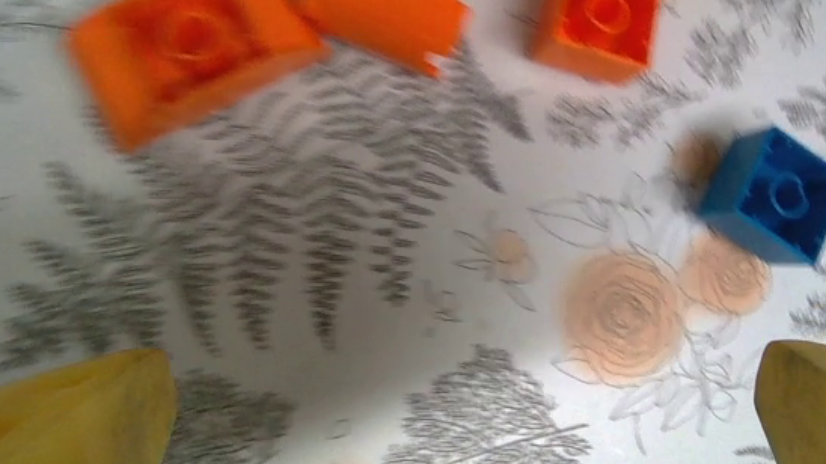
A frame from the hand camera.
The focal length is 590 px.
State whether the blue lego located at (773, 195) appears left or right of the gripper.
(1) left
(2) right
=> 2
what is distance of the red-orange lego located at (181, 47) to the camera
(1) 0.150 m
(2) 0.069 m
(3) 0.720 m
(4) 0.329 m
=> 1
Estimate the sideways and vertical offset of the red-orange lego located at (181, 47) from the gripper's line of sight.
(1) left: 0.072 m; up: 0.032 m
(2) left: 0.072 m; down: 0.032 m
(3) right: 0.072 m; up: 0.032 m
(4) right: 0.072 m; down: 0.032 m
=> 1
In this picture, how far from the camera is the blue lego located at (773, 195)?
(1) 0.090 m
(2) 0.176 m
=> 2
